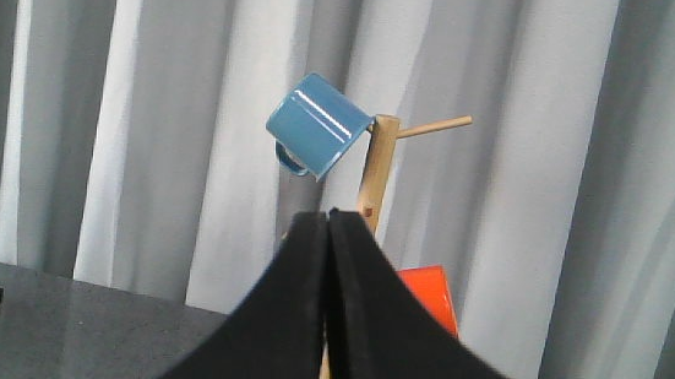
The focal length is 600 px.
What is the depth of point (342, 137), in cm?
48.4
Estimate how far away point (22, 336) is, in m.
0.591
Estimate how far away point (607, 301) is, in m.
0.653
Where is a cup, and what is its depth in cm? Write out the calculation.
Position in the image: (314, 124)
Edge pixels: (283, 100), (342, 154)
Size in pixels = √((342 - 283)² + (154 - 100)²) = 80 px
True size ≈ 6.7 cm
Depth = focal length × true size / size in pixels = 600 × 6.7 / 80 = 50.2 cm
